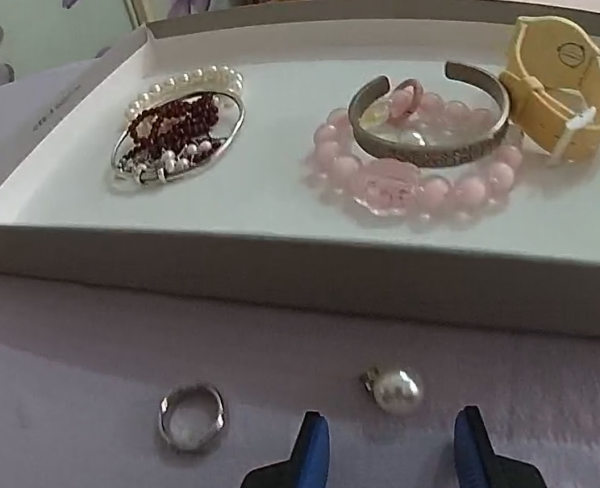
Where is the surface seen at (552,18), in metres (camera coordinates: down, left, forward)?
(-0.113, -0.115, 0.200)

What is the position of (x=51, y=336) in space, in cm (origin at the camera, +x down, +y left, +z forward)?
(3.3, 10.0, 17.7)

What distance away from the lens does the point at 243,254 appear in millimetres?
141

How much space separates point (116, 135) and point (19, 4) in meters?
1.037

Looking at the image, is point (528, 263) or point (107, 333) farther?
point (107, 333)

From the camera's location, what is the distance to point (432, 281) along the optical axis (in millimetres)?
127

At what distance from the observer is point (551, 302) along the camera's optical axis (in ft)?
0.391

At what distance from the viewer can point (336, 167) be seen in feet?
0.633

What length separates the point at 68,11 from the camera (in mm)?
1127

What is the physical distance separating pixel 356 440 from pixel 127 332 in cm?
9.1

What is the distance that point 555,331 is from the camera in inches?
5.04

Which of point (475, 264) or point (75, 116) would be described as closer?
point (475, 264)

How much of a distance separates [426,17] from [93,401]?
0.859 feet

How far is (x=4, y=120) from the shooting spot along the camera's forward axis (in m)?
0.371

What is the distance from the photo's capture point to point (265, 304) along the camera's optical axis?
0.163 meters

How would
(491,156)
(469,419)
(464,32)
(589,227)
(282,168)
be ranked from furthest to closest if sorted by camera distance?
(464,32)
(282,168)
(491,156)
(589,227)
(469,419)

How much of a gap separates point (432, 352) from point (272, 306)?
5.4 centimetres

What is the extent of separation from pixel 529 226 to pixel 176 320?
0.128 meters

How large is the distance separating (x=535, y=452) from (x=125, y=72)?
12.78 inches

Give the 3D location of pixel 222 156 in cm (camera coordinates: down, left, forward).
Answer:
(-4.1, 3.7, 23.1)

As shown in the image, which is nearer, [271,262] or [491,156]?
[271,262]

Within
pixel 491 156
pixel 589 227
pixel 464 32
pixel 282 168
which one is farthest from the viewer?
pixel 464 32

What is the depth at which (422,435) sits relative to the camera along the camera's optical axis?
0.121m
